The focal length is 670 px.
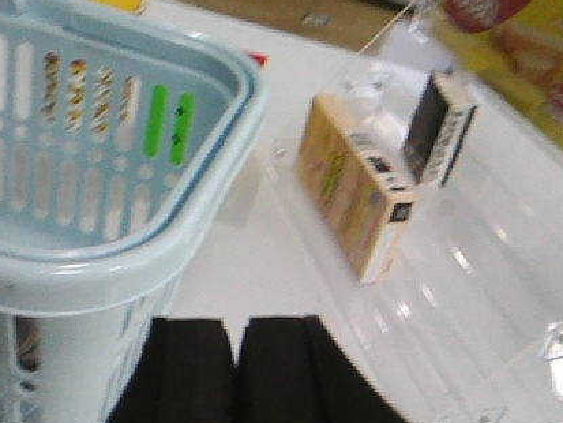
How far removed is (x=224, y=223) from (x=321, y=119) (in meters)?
0.124

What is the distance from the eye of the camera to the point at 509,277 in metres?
0.556

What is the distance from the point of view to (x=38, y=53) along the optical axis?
0.420m

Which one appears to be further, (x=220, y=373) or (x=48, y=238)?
(x=48, y=238)

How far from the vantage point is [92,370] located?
0.307 meters

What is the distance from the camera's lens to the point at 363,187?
1.729ft

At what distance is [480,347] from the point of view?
0.521 m

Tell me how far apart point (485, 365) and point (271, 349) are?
0.441 m

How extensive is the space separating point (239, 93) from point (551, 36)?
9.17 inches

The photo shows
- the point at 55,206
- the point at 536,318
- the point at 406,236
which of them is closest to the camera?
the point at 55,206

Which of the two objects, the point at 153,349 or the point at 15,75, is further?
the point at 15,75

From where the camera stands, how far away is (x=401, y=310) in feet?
1.752

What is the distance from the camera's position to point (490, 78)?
52.6 centimetres

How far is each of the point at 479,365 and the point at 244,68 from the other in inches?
10.97

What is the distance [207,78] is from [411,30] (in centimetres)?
26.3

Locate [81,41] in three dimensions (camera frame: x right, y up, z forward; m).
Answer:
(-0.126, 0.107, 0.410)

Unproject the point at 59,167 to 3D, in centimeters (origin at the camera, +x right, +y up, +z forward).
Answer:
(-15.5, 3.1, 45.8)

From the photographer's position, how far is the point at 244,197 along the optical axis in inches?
23.83

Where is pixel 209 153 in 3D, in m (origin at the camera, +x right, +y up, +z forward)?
(-0.034, 0.028, 0.316)

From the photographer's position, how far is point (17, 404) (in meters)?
0.315

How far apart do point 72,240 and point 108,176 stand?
6.7 cm

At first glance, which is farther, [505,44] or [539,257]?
[539,257]

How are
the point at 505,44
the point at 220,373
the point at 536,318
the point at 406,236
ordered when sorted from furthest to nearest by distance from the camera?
the point at 406,236
the point at 536,318
the point at 505,44
the point at 220,373
